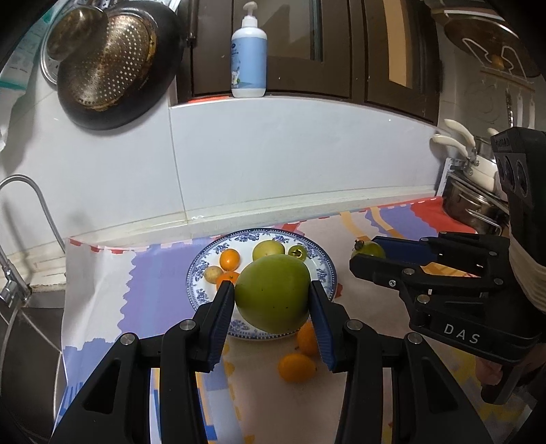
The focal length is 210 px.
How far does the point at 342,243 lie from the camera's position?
1.225 feet

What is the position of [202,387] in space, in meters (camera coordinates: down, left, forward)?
(0.164, 0.072, 0.168)

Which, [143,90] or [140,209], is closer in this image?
[143,90]

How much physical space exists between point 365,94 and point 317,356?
20.70 inches

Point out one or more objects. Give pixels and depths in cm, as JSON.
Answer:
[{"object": "large green fruit", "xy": [273, 294], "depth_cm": 10.1}]

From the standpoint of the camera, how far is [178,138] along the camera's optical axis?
0.283 metres

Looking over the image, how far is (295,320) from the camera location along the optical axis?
105 mm

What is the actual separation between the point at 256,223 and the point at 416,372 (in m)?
0.363

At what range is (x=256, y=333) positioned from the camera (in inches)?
8.63

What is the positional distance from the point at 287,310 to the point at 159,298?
245mm

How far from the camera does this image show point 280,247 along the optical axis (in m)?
0.302

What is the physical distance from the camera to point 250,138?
1.047ft

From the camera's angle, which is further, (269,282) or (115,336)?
(115,336)

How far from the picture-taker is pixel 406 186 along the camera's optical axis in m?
0.484

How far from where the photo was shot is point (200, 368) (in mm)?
62

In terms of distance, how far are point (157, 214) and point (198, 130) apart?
16.7 cm

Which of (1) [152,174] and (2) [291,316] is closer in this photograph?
(2) [291,316]

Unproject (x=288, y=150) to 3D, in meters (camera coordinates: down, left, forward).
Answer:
(-0.143, -0.032, 0.349)
